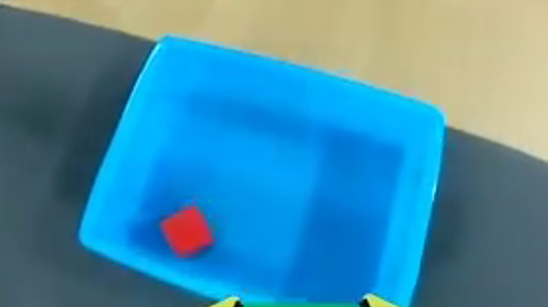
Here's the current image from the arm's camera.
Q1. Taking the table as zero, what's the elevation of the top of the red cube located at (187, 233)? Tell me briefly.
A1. Its top is 0.034 m up.

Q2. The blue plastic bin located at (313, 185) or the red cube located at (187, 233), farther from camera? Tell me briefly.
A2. It would be the blue plastic bin.

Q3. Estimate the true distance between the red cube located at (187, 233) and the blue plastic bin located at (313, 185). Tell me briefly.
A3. The distance is about 0.109 m.

